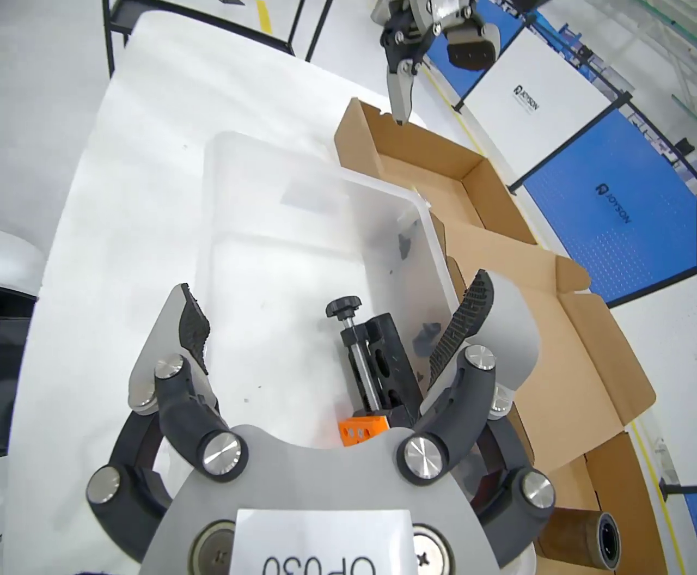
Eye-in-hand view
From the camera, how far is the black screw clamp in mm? 203 millimeters
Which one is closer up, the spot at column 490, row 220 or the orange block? The orange block
